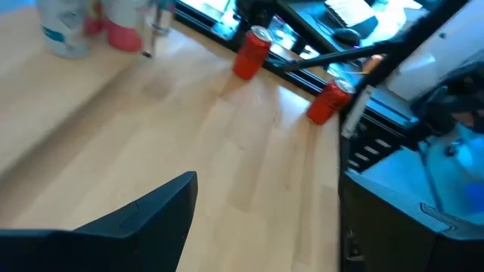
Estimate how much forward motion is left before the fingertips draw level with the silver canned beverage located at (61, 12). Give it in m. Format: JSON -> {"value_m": 0.290}
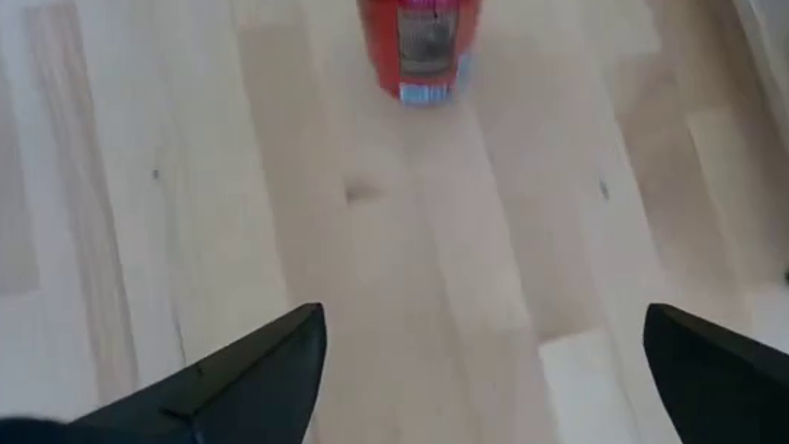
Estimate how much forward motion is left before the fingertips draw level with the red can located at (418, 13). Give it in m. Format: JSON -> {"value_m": 0.132}
